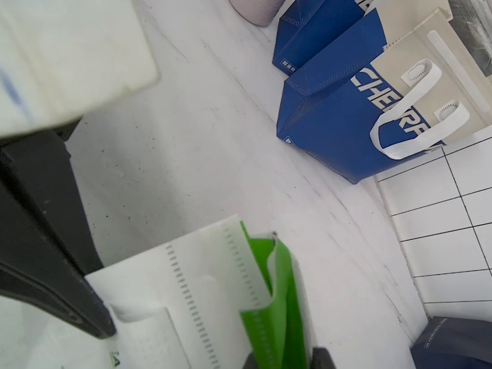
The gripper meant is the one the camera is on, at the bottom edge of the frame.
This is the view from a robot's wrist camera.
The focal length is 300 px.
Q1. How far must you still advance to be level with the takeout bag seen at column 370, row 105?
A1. Roughly 34.7 cm ahead of the tips.

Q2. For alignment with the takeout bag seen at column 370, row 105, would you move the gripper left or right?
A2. Easy: right.

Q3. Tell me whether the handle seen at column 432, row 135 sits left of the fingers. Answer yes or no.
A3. no

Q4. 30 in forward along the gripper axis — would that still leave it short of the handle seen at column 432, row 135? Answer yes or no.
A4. no

